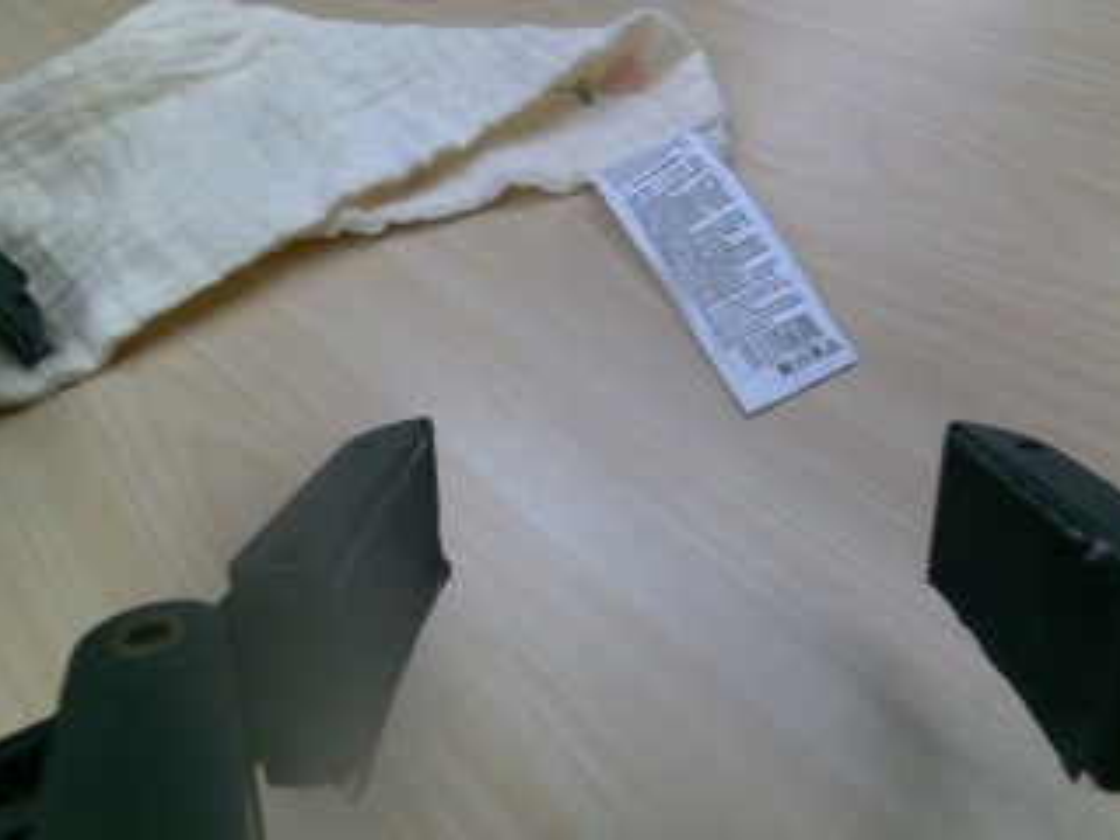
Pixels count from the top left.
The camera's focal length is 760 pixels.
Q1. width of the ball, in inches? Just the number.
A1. ball not found

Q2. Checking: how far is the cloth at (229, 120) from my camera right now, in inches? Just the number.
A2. 10.3

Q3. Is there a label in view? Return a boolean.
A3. true

